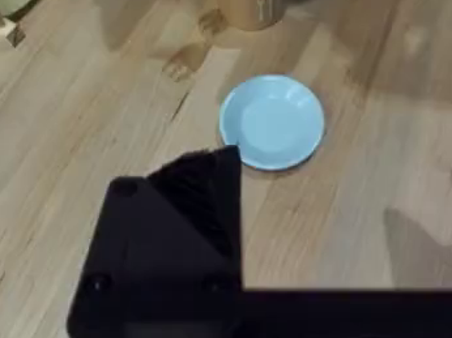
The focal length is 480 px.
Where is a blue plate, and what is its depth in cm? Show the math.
Position in the image: (269, 112)
Edges: (237, 86), (307, 156)
Apparent size = sqrt((307 - 237)^2 + (156 - 86)^2) = 99 px
True size ≈ 7.8 cm
Depth = focal length * true size / apparent size = 480 * 7.8 / 99 = 37.8 cm
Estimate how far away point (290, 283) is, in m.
0.314
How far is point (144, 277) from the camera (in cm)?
10.9
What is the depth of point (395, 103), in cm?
37.2
